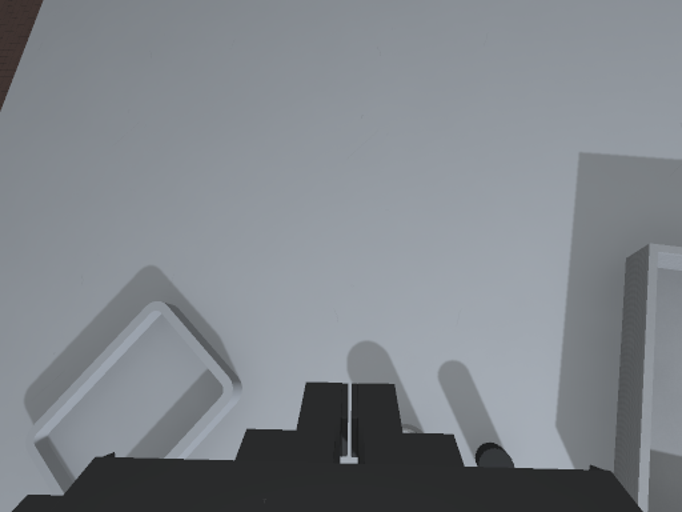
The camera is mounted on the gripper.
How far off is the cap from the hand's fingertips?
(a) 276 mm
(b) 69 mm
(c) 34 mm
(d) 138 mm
(d) 138 mm

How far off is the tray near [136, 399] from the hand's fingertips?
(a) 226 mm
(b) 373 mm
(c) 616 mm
(a) 226 mm

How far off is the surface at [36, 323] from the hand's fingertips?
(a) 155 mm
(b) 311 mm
(b) 311 mm

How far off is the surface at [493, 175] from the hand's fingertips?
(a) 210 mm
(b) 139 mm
(a) 210 mm

